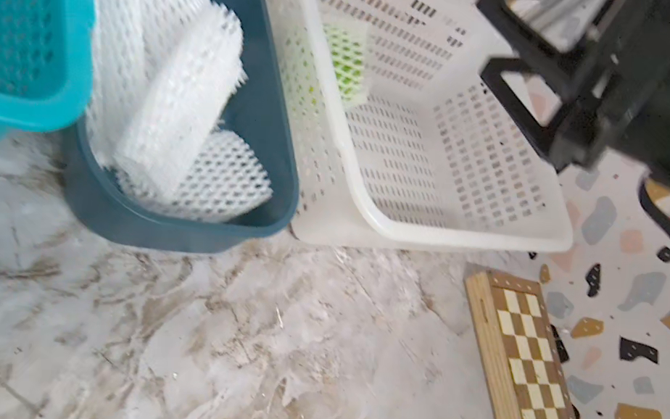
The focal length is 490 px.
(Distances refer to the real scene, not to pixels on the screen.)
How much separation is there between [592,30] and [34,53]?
28.1cm

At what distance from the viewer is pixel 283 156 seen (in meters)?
0.366

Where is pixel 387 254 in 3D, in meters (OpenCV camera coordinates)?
(0.049, 0.046, 0.525)

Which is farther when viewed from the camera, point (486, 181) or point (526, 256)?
point (526, 256)

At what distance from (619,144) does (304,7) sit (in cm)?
21.5

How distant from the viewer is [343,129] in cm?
35.8

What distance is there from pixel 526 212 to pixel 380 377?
26.1 centimetres

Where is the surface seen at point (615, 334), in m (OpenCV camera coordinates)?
(0.358, 0.163, 0.734)

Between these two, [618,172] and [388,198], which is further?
[618,172]

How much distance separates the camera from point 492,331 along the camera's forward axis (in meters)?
0.574

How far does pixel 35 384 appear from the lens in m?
0.235

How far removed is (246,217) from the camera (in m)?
0.365

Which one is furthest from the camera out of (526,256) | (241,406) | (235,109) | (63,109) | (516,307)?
(526,256)

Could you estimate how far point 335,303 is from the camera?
442 mm

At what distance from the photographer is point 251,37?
41.1cm

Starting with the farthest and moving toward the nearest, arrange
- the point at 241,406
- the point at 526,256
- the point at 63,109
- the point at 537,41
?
the point at 526,256
the point at 241,406
the point at 537,41
the point at 63,109

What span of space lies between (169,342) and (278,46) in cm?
25.9

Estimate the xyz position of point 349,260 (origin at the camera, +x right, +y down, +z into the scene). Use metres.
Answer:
(0.010, 0.048, 0.477)

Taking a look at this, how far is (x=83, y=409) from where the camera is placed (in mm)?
248

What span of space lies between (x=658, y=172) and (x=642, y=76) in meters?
0.060

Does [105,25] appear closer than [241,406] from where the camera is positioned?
Yes

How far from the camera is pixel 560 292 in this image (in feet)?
2.572

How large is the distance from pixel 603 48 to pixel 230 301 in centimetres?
25.2
